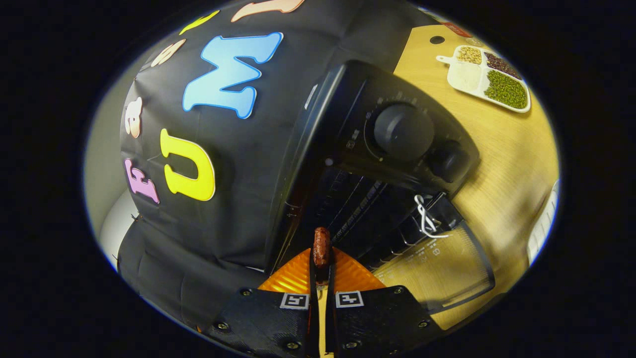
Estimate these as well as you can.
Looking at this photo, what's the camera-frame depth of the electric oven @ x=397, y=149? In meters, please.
roughly 0.079 meters

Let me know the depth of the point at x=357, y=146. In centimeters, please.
roughly 8.8 centimeters

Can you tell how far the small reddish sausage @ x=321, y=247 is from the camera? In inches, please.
roughly 4.4 inches

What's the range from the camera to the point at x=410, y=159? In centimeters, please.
roughly 8.5 centimeters

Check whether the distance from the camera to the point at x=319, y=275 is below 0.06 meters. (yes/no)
no

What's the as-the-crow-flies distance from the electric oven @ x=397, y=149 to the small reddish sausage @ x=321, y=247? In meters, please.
roughly 0.094 meters

